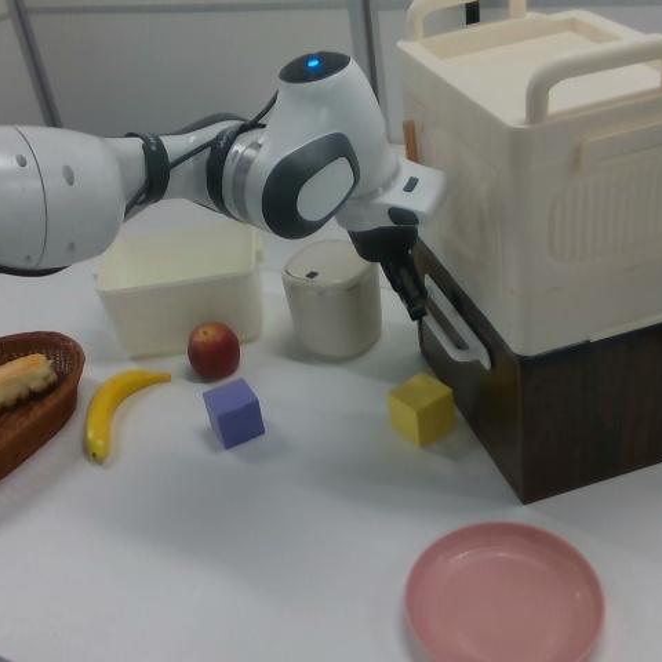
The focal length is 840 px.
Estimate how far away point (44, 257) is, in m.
0.62
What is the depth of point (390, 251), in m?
0.91
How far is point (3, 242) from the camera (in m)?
0.59
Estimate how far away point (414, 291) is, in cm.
92.9
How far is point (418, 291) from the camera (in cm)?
92.9
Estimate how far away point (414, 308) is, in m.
1.01
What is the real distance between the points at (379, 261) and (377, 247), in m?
0.02
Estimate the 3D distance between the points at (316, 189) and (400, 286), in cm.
23.8
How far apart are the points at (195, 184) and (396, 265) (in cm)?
23.8
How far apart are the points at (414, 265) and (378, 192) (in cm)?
13.5
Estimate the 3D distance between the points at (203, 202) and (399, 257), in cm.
22.1
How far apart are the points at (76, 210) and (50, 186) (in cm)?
2.5
